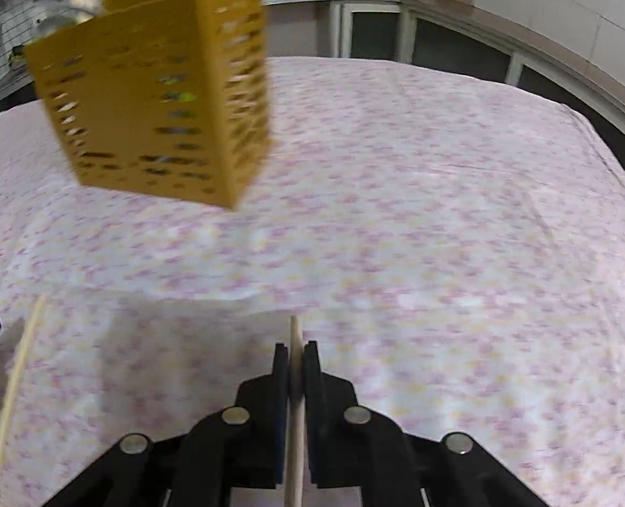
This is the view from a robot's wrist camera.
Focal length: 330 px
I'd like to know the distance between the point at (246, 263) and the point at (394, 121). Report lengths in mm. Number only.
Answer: 191
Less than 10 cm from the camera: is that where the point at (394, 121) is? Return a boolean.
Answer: false
